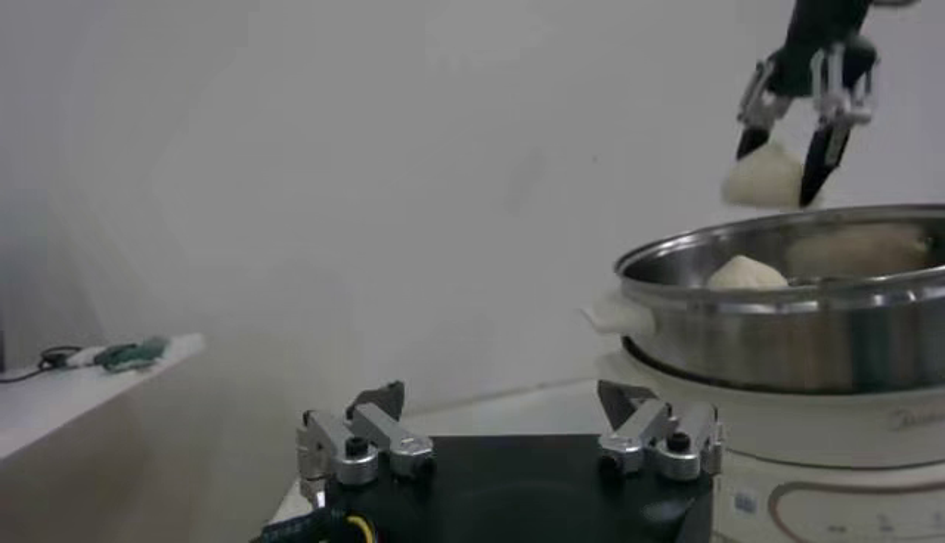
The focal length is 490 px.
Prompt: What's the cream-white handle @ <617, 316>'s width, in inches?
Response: 2.5 inches.

